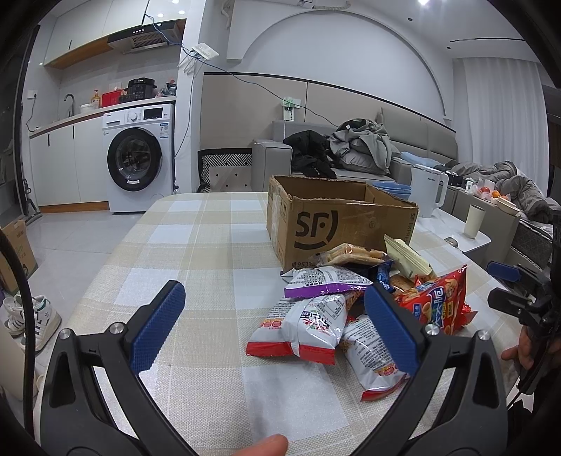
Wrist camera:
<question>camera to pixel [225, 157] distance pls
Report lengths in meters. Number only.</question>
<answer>2.42</answer>
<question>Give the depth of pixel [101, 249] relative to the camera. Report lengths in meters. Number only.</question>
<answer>1.35</answer>
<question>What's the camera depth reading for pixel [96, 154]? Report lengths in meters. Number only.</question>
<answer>1.56</answer>
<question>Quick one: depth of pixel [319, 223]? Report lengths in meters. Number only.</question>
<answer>0.26</answer>
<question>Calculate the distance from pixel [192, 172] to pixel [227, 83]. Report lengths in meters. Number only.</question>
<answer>1.10</answer>
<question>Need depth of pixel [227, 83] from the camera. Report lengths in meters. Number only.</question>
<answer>2.04</answer>
